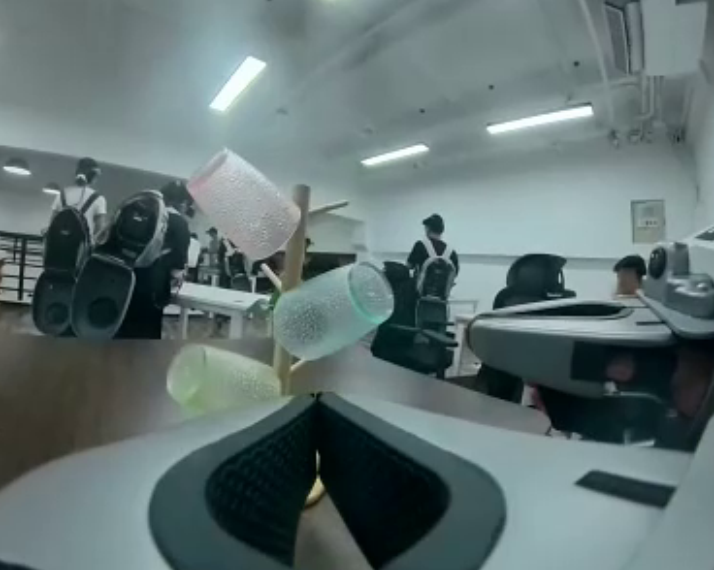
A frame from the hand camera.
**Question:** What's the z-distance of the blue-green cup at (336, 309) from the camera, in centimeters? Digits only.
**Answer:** 25.3

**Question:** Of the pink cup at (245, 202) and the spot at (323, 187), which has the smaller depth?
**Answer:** pink cup at (245, 202)

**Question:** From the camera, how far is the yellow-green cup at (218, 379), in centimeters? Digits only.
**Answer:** 23.7

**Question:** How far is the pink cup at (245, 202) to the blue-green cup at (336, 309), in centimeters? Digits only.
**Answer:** 12.5

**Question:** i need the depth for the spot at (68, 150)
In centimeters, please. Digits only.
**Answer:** 259.1

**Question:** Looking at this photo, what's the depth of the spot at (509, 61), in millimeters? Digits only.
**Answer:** 2755

